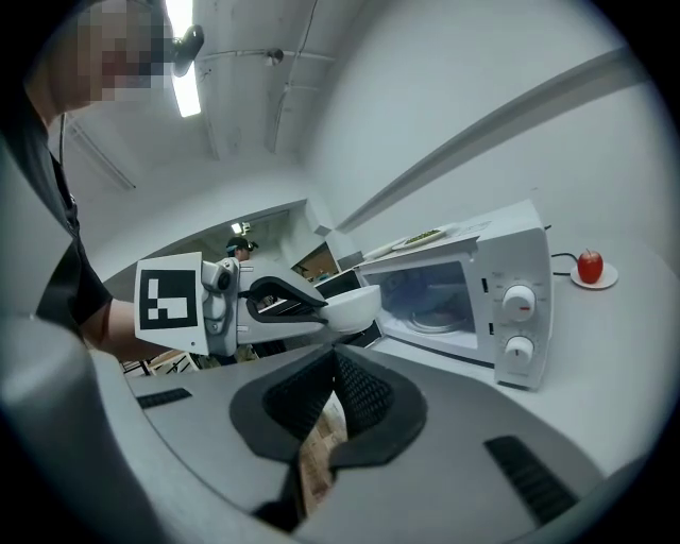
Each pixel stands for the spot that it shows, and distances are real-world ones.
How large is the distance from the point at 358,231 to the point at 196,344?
2308 millimetres

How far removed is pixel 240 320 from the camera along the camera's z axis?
0.15 meters

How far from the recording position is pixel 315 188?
2516 millimetres

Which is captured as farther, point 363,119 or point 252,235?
point 252,235

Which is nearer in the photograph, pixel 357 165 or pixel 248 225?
pixel 357 165

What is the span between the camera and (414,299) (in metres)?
0.55

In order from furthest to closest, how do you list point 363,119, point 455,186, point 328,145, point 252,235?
point 252,235 > point 328,145 > point 363,119 > point 455,186

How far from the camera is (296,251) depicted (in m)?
4.90

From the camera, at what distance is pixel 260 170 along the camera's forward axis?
2.23m

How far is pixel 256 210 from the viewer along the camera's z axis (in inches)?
86.76

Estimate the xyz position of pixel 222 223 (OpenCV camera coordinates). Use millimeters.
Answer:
(-1675, -649, 2016)

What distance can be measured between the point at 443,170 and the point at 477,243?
132.2cm

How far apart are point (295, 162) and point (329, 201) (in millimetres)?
1053

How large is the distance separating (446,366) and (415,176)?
1.49 meters

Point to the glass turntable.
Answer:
[429,320]

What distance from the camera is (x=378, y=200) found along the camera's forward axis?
1.73 meters

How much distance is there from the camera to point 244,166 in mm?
2126

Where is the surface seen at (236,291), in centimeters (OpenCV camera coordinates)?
(-10.8, 2.5, 15.5)
